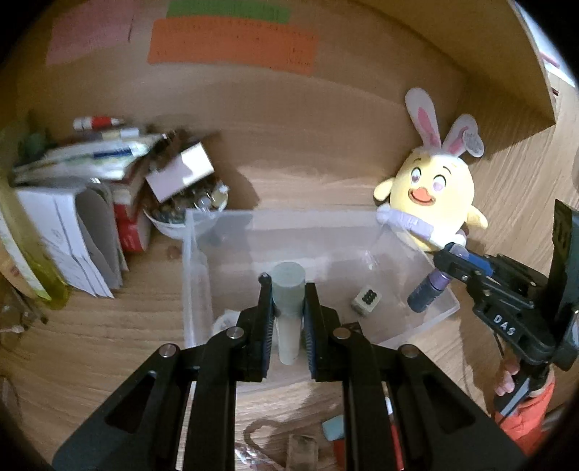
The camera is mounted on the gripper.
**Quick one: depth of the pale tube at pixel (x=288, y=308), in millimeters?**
108 mm

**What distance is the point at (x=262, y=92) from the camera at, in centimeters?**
24.3 cm

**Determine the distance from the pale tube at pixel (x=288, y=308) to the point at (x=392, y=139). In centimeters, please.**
36.2 cm

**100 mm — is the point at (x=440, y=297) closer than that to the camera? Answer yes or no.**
No

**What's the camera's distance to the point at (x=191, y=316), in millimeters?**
126 mm

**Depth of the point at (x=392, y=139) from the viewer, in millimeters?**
341 mm

